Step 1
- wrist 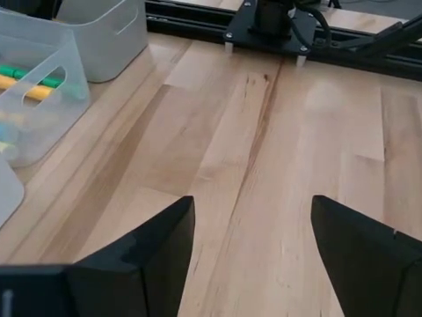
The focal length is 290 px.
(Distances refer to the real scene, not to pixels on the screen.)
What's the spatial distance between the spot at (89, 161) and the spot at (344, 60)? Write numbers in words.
thirty-five centimetres

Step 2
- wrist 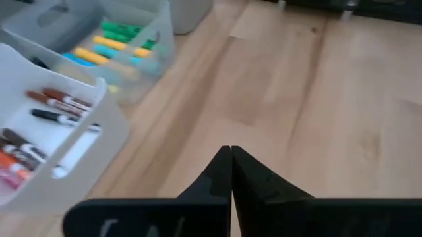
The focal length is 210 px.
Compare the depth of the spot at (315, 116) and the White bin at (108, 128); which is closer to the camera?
the White bin at (108, 128)

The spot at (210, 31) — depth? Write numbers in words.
thirty-seven centimetres

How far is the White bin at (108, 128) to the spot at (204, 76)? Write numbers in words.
fifteen centimetres

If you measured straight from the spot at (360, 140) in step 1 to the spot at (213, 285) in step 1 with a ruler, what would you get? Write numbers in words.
twenty-two centimetres

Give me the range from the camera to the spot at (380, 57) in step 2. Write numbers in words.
thirty centimetres

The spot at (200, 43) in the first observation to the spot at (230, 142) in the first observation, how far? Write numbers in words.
twenty centimetres

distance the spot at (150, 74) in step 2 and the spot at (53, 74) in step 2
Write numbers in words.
twelve centimetres

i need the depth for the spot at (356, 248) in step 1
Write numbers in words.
seven centimetres

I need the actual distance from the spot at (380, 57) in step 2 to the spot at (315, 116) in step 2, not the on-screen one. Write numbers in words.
fifteen centimetres

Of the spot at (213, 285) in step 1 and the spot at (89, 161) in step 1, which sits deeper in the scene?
the spot at (89, 161) in step 1

